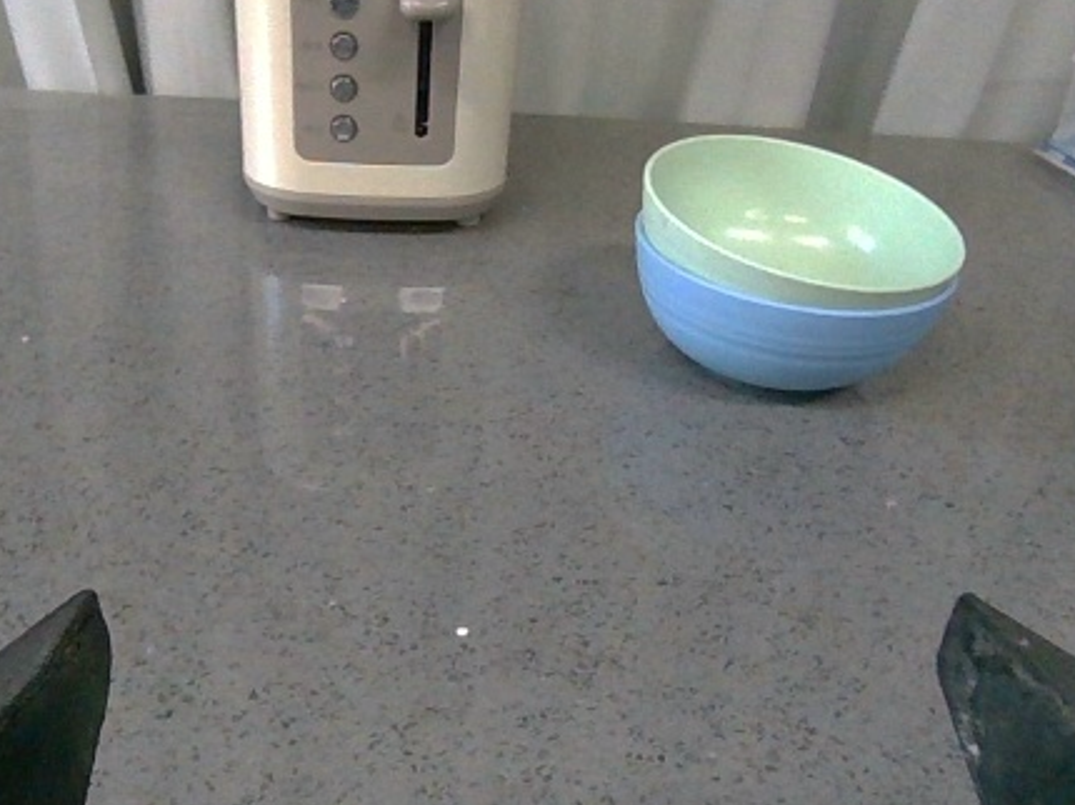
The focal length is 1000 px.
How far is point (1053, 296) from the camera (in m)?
0.541
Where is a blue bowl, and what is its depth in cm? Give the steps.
Position in the image: (803, 348)
Edges: (644, 293), (914, 346)
Size in the image = √((914 − 644)² + (346 − 293)²) = 275 px
True size ≈ 11.1 cm
Depth = focal length × true size / size in the image = 1000 × 11.1 / 275 = 40.4 cm
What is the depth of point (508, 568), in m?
0.333
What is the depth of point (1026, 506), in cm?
37.4
